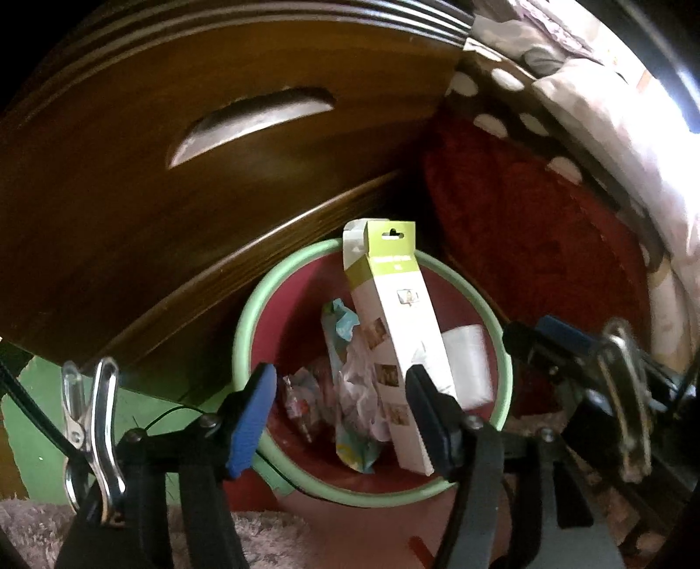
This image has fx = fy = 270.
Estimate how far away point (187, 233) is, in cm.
14.3
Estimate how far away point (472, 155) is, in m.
0.228
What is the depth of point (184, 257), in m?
0.156
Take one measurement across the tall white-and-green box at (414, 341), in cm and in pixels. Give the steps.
Real size ~ 6.3 cm
Edges: (371, 353), (441, 335)
Apparent size = sqrt((441 - 371)**2 + (353 - 335)**2) = 72 px
